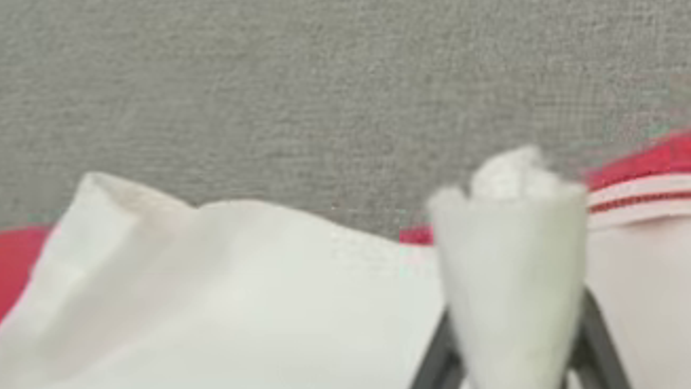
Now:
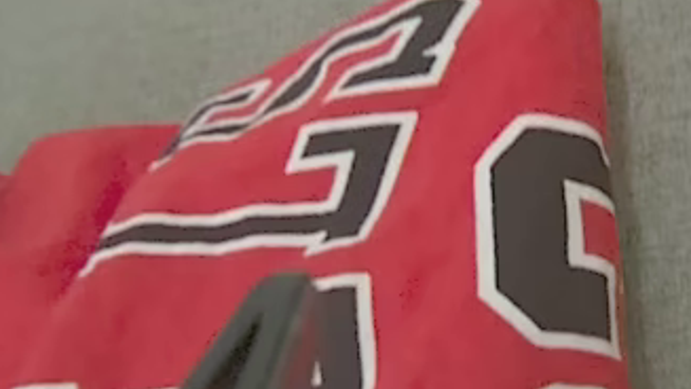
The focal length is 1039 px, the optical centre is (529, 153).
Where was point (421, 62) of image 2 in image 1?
moved
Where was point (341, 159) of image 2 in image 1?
moved
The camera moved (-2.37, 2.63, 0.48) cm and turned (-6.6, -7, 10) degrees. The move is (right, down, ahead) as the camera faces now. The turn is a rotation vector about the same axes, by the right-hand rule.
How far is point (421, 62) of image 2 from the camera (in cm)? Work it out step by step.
In image 1: it moved, so can't triangulate
Estimated depth ≈ 18.6 cm
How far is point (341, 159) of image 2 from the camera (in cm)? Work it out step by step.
In image 1: it moved, so can't triangulate
Estimated depth ≈ 17.9 cm
